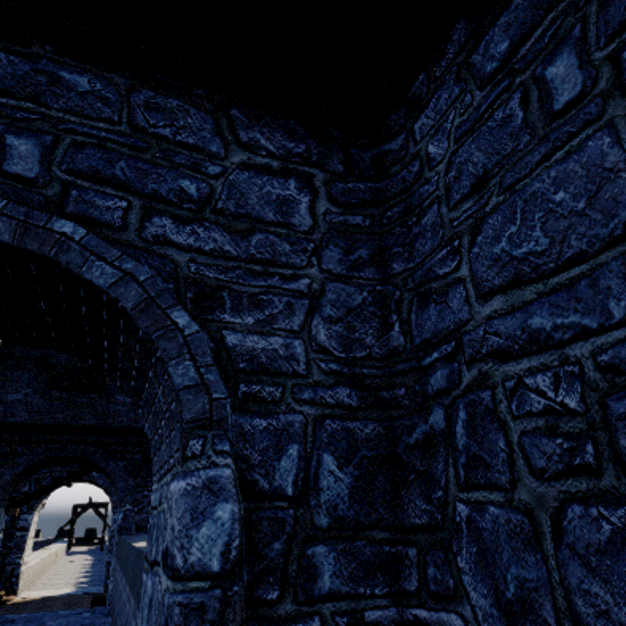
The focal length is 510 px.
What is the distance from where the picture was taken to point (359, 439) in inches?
148

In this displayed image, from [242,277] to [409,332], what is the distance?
135 cm

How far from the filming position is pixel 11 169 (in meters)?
3.61

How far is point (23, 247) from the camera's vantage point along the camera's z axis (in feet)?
11.0

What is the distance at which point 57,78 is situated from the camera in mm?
3979

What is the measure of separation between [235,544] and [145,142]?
2.98m

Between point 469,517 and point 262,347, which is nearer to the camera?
point 469,517

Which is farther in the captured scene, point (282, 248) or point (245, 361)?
point (282, 248)

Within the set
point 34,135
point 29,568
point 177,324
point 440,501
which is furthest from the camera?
point 29,568

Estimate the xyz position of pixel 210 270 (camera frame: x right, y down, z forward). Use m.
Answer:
(-0.75, -0.30, 3.86)

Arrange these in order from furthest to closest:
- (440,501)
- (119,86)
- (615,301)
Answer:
(119,86) > (440,501) > (615,301)

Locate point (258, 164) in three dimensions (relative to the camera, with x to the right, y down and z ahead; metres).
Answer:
(-0.44, -1.23, 4.36)

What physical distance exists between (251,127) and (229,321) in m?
1.79

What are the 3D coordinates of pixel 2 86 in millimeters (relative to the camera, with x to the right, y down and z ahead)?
(-2146, -1565, 3801)

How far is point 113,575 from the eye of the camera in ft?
41.7

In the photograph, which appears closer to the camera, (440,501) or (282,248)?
(440,501)

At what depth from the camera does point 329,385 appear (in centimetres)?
387

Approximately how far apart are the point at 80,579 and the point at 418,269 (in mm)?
27589

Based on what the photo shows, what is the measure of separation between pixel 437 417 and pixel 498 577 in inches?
42.3

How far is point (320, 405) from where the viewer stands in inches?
149

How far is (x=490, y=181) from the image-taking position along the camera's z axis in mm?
3272

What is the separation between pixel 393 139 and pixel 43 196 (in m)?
2.85

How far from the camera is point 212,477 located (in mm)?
3146
